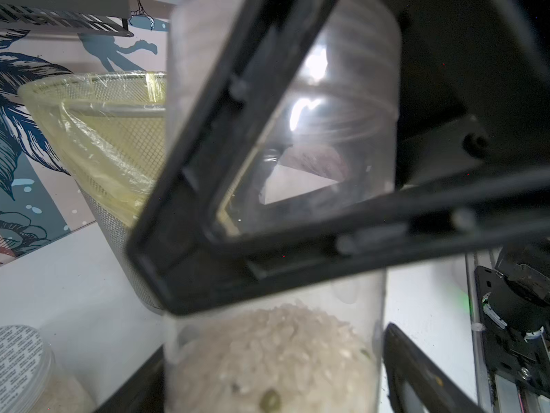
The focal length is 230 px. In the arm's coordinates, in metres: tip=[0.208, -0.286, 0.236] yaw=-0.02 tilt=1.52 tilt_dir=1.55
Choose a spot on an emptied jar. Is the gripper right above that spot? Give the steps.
Emptied jar: pixel (11, 376)
Where the gripper would land: below the image
Gap right in the image ≈ -0.198 m
Gap up in the image ≈ 0.030 m
Image right, in the arm's axes = (cos(yaw), sin(yaw)) = (cos(-0.02), sin(-0.02)) = (1.000, -0.020)
Image up, in the arm's axes = (-sin(yaw), cos(yaw)) = (0.020, 1.000)
Move = gap right × image right + gap up × image up = -0.198 × (1.000, -0.020) + 0.030 × (0.020, 1.000) = (-0.197, 0.034) m
Target = tip + move = (0.208, -0.286) + (-0.197, 0.034) = (0.011, -0.252) m
Distance to move = √((-0.197)² + 0.034²) = 0.200 m
Lined up (within 0.02 m)? 0.200 ≥ 0.02, so no
